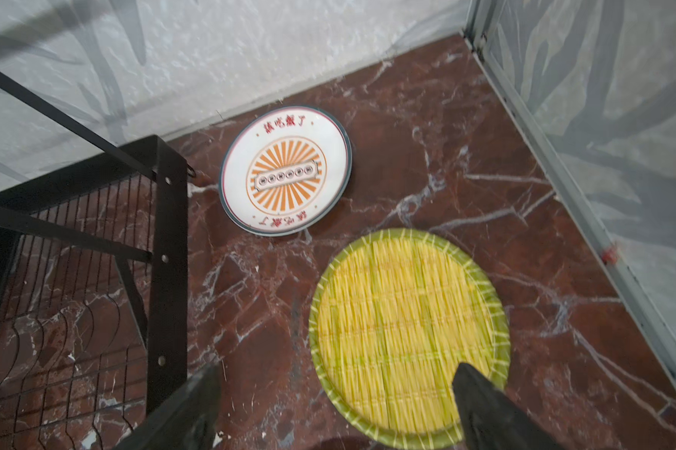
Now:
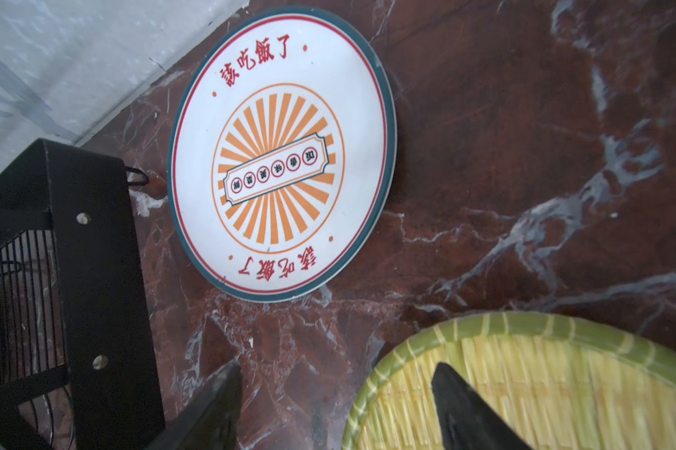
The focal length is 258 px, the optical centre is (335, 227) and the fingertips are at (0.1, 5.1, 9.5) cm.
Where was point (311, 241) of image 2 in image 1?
[304, 208]
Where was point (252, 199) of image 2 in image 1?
[271, 188]
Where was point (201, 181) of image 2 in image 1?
[240, 177]
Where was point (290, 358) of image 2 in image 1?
[282, 274]
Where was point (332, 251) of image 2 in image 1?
[316, 211]
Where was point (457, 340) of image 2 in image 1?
[371, 242]
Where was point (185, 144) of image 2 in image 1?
[234, 157]
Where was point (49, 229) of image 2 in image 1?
[152, 180]
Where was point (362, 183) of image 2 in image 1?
[333, 183]
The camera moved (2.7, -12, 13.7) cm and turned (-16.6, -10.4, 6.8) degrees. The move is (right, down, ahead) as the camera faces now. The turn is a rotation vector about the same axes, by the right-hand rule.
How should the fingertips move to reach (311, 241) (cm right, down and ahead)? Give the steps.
Match in image 1: (304, 208)
Lens distortion: small
Corrected for the turn = (304, 208) rotated by (16.6, 10.4, -6.8) degrees = (344, 131)
Shift in y = 131 - 241 = -110 px
Pixels from centre = 131 - 227 = -96 px
Depth = (focal length * move down - pixels from centre * move ahead) / shift = (258 * (-12) - (-96) * 13.7) / (-110) = (-3096 - (-1315.2)) / (-110) = -1780.8 / (-110) = 16.2 cm
Right of the camera = (x - centre x) * depth / focal length = (311 - 335) * 16.2 / 258 = -1.5 cm
Down from the camera = (y - centre y) * depth / focal length = (241 - 227) * 16.2 / 258 = 0.9 cm
From the fingertips = (right, down, depth) - fingertips = (-1.5, 0.9, 16.2) - (0.1, 5.1, 9.5) = (-1.6, -4.2, 6.7) cm
Is that point where the fingertips would close? no
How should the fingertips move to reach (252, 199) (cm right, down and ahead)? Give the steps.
Match in image 1: (271, 188)
Lens distortion: small
Corrected for the turn = (271, 188) rotated by (16.6, 10.4, -6.8) degrees = (307, 114)
Shift in y = 114 - 199 = -85 px
Pixels from centre = 114 - 227 = -113 px
Depth = (focal length * move down - pixels from centre * move ahead) / shift = (258 * (-12) - (-113) * 13.7) / (-85) = (-3096 - (-1548.1)) / (-85) = -1547.9 / (-85) = 18.2 cm
Right of the camera: about -5.8 cm
Down from the camera: about -1.8 cm
From the fingertips = (right, down, depth) - fingertips = (-5.8, -1.8, 18.2) - (0.1, 5.1, 9.5) = (-5.9, -6.9, 8.7) cm
Is that point where the fingertips would close? no
